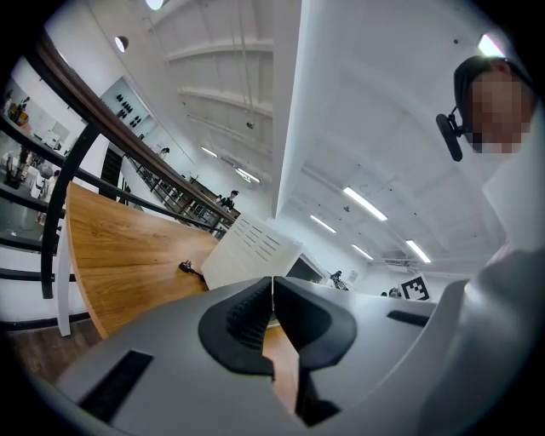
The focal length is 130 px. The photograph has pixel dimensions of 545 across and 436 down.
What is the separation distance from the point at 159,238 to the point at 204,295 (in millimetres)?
455

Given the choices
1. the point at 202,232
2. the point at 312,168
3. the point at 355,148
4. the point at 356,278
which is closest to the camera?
the point at 202,232

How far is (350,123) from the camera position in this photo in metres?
1.929

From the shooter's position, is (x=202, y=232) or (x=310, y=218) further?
(x=310, y=218)

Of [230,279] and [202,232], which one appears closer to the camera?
[230,279]

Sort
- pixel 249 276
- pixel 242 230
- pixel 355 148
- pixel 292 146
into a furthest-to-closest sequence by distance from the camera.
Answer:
pixel 355 148 > pixel 292 146 > pixel 242 230 > pixel 249 276

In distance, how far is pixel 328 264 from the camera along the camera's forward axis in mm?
5158

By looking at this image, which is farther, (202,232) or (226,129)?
(226,129)

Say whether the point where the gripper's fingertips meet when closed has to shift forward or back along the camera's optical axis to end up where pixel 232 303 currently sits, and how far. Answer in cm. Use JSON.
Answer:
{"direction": "back", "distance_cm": 4.6}

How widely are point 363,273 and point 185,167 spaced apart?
32.791ft

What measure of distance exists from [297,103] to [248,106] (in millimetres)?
2364

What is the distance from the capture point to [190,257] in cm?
42.3

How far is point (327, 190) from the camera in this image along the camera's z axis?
3.943m

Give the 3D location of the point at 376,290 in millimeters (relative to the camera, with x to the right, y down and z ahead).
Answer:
(4433, 3168, 4042)

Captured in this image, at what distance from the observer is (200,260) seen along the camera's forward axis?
1.539 feet

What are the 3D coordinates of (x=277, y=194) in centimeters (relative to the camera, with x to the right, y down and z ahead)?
(14.6, -55.3, 329.3)

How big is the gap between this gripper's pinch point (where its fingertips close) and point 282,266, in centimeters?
14.4

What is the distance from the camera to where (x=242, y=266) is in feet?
0.961

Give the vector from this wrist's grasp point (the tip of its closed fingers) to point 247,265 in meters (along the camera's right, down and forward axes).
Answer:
(-0.065, 0.063, 0.178)

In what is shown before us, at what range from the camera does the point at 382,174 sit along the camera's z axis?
2.330 m

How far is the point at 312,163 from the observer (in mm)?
3528

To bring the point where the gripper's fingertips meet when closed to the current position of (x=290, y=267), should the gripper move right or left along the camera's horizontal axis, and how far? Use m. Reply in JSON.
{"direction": "right", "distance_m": 0.031}

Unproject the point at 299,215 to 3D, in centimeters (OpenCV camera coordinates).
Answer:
(124.0, -3.7, 564.3)

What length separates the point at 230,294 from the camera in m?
0.073

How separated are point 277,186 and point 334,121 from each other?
1.860 meters

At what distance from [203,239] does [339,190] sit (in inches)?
150.29

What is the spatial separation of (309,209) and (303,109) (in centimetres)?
447.4
